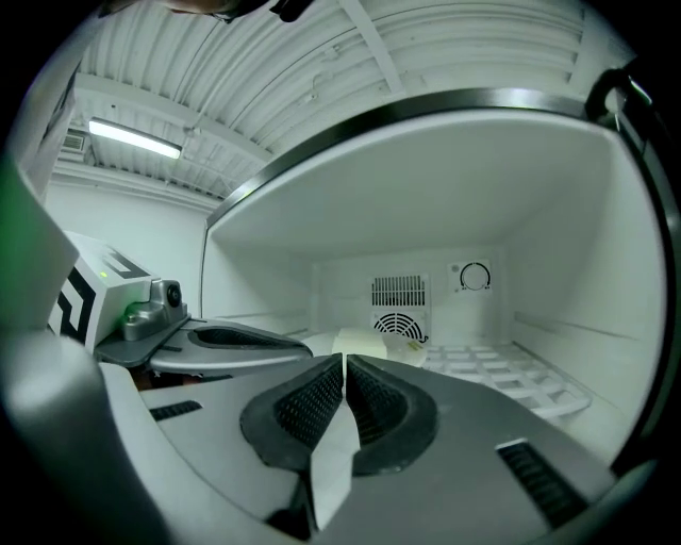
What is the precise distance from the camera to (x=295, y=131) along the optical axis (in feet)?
5.955

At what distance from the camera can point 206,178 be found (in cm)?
238.5

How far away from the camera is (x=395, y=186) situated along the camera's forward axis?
5.29 inches

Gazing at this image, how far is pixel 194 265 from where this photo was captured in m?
2.750

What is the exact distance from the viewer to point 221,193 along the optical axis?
2971mm

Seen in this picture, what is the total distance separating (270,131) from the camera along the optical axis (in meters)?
1.760

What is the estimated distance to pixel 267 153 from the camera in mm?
2135

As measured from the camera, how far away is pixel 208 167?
2.079 metres

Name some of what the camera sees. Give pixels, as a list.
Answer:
- shelf (510,376)
